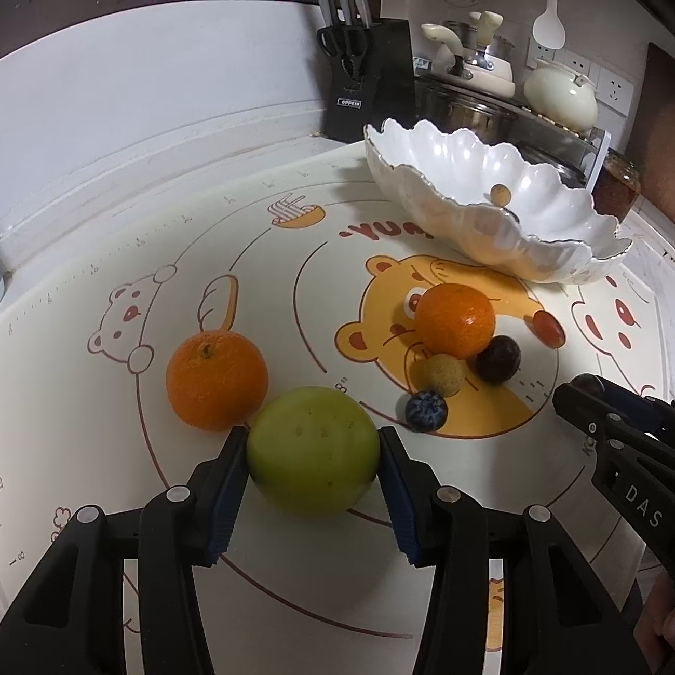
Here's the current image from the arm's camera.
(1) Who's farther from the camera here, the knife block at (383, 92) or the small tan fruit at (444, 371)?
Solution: The knife block
